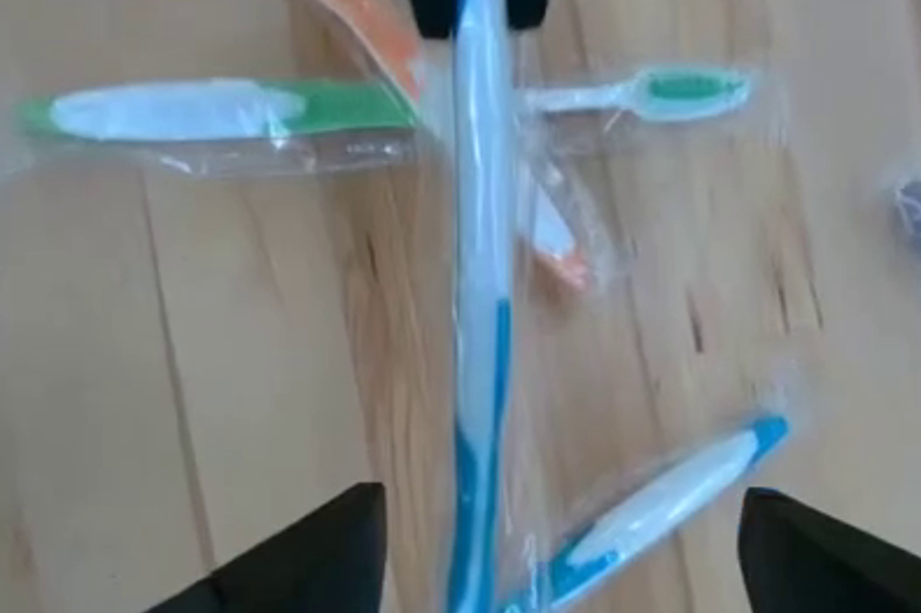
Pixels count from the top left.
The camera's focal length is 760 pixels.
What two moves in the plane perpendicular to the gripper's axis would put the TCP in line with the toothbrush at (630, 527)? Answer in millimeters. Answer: 26 millimeters to the right, then 50 millimeters down
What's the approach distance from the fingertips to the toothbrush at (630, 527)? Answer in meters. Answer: 0.080 meters
